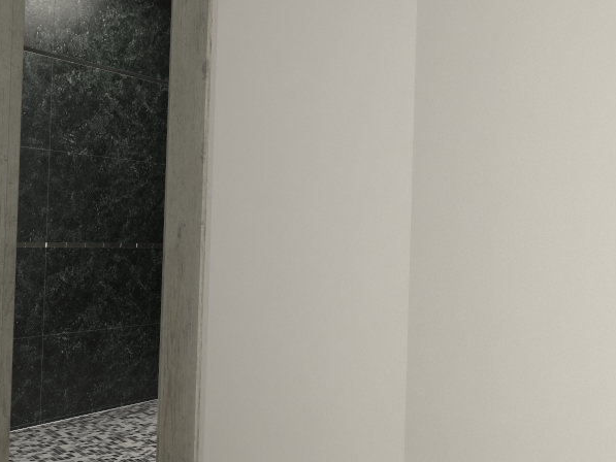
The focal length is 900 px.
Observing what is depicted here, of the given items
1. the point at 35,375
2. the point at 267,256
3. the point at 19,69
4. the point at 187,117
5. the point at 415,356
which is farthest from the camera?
the point at 35,375

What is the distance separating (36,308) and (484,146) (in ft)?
12.4

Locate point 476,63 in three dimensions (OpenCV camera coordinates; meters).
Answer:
(0.48, -0.49, 2.57)

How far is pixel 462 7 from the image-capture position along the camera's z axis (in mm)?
2606

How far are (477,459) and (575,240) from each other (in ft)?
2.29

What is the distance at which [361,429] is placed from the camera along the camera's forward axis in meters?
2.79

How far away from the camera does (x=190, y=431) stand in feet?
10.3

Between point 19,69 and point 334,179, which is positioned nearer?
point 334,179

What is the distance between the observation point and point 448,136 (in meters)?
2.63

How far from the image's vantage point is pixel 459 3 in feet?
8.57

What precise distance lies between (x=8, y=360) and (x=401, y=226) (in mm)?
2153

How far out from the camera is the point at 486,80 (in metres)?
2.54

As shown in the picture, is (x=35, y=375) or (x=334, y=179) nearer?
(x=334, y=179)

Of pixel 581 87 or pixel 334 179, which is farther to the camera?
pixel 334 179

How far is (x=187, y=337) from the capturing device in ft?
10.4

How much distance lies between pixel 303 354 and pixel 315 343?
0.18 feet

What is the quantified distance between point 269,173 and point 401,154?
48 cm

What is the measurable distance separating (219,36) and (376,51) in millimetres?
601

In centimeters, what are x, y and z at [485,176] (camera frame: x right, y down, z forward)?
(51, -16, 254)

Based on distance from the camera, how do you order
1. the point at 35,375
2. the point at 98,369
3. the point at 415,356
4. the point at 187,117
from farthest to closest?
the point at 98,369, the point at 35,375, the point at 187,117, the point at 415,356

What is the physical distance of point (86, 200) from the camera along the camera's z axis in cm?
594

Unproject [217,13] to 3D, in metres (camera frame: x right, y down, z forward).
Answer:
(-0.30, -0.73, 3.12)

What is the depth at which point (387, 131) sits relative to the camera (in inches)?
109
